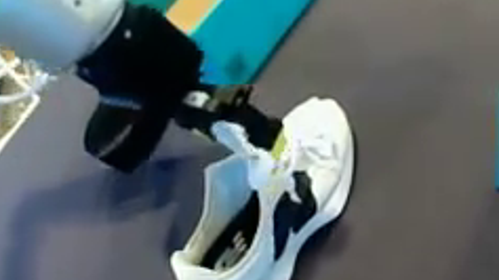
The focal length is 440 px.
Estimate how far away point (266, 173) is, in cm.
42.4
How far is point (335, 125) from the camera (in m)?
0.489
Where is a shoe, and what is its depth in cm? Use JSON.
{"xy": [266, 205], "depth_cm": 42.5}
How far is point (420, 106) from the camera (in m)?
0.500
